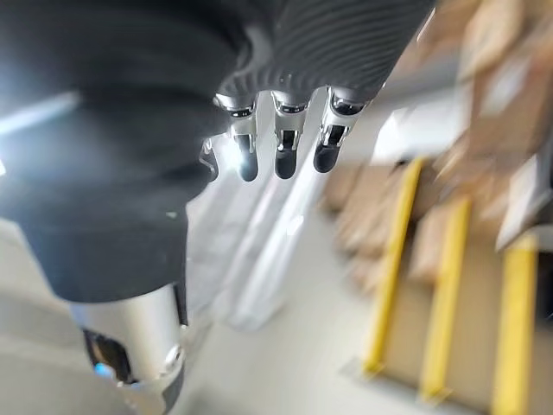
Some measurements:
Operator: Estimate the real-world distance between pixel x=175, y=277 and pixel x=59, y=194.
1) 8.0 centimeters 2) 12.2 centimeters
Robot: 1
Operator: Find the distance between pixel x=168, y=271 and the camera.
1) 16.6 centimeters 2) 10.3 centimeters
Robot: 1
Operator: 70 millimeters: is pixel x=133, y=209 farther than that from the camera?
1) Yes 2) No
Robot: 1
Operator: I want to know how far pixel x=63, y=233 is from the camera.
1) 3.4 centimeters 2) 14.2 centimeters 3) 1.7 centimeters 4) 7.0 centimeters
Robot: 2
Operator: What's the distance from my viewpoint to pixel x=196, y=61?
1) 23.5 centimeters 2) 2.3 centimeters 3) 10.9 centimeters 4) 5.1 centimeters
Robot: 3
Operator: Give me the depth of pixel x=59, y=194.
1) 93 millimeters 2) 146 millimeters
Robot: 2
